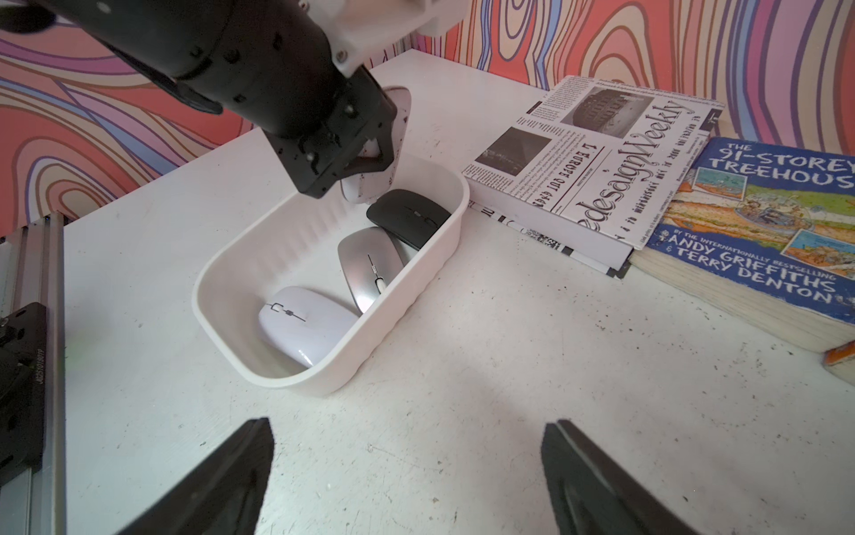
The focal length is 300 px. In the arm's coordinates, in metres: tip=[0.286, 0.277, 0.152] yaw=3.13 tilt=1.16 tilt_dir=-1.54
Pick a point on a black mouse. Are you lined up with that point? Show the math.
Black mouse: at (402, 212)
Spot straight below the gripper: (435, 490)
Error right in the picture ≈ -0.028 m
Error up in the picture ≈ 0.237 m
Picture right, in the arm's axes = (cos(yaw), sin(yaw)) = (cos(3.13), sin(3.13)) = (-1.000, 0.012)
Picture up, in the arm's axes = (-sin(yaw), cos(yaw)) = (-0.012, -1.000)
Move = error right × picture right + error up × picture up = -0.028 × (-1.000, 0.012) + 0.237 × (-0.012, -1.000) = (0.025, -0.237) m
Goal = tip + move = (0.286, 0.277) + (0.025, -0.237) = (0.311, 0.040) m
Length of the move = √(0.025² + (-0.237)²) = 0.238 m
Lined up (within 0.02 m)? 0.238 ≥ 0.02, so no
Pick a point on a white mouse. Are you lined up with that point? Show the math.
White mouse: at (304, 322)
Spot straight below the gripper: (435, 490)
Error right in the picture ≈ -0.112 m
Error up in the picture ≈ 0.114 m
Picture right, in the arm's axes = (cos(yaw), sin(yaw)) = (cos(3.13), sin(3.13)) = (-1.000, 0.012)
Picture up, in the arm's axes = (-sin(yaw), cos(yaw)) = (-0.012, -1.000)
Move = error right × picture right + error up × picture up = -0.112 × (-1.000, 0.012) + 0.114 × (-0.012, -1.000) = (0.111, -0.115) m
Goal = tip + move = (0.286, 0.277) + (0.111, -0.115) = (0.397, 0.162) m
Length of the move = √(0.111² + (-0.115)²) = 0.160 m
Lined up (within 0.02 m)? 0.160 ≥ 0.02, so no
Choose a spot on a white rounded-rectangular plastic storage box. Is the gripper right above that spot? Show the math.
White rounded-rectangular plastic storage box: at (283, 253)
Spot straight below the gripper: (435, 490)
Error right in the picture ≈ -0.163 m
Error up in the picture ≈ 0.204 m
Picture right, in the arm's axes = (cos(yaw), sin(yaw)) = (cos(3.13), sin(3.13)) = (-1.000, 0.012)
Picture up, in the arm's axes = (-sin(yaw), cos(yaw)) = (-0.012, -1.000)
Move = error right × picture right + error up × picture up = -0.163 × (-1.000, 0.012) + 0.204 × (-0.012, -1.000) = (0.161, -0.206) m
Goal = tip + move = (0.286, 0.277) + (0.161, -0.206) = (0.447, 0.071) m
Length of the move = √(0.161² + (-0.206)²) = 0.261 m
Lined up (within 0.02 m)? 0.261 ≥ 0.02, so no
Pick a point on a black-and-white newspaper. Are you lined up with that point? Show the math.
Black-and-white newspaper: at (595, 157)
Spot straight below the gripper: (435, 490)
Error right in the picture ≈ 0.183 m
Error up in the picture ≈ 0.268 m
Picture right, in the arm's axes = (cos(yaw), sin(yaw)) = (cos(3.13), sin(3.13)) = (-1.000, 0.012)
Picture up, in the arm's axes = (-sin(yaw), cos(yaw)) = (-0.012, -1.000)
Move = error right × picture right + error up × picture up = 0.183 × (-1.000, 0.012) + 0.268 × (-0.012, -1.000) = (-0.186, -0.266) m
Goal = tip + move = (0.286, 0.277) + (-0.186, -0.266) = (0.100, 0.011) m
Length of the move = √((-0.186)² + (-0.266)²) = 0.325 m
Lined up (within 0.02 m)? 0.325 ≥ 0.02, so no
